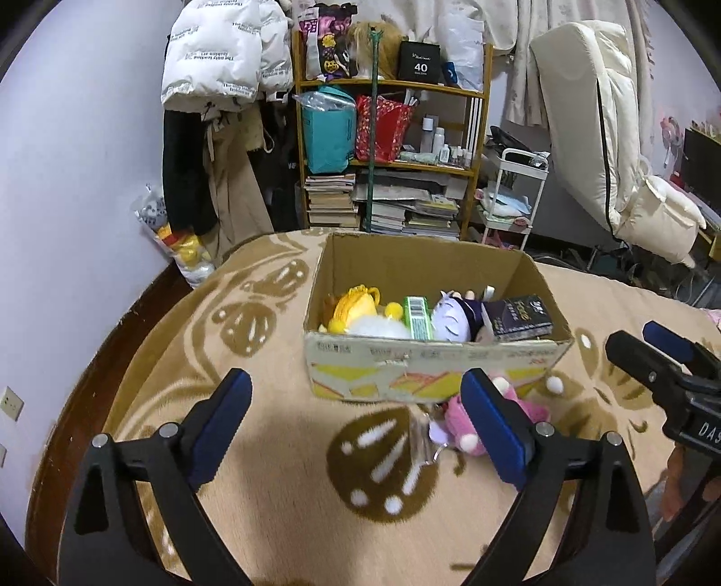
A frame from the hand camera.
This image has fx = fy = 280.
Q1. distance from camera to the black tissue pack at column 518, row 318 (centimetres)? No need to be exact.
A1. 23

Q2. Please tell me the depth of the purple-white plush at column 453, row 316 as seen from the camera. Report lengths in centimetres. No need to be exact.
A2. 29

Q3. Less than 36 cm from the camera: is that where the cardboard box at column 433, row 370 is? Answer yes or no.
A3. Yes.

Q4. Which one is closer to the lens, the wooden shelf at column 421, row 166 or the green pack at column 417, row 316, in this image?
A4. green pack

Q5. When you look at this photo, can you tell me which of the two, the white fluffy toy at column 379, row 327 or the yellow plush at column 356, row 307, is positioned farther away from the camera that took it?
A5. yellow plush

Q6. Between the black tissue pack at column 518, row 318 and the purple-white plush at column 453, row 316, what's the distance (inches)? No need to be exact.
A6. 3

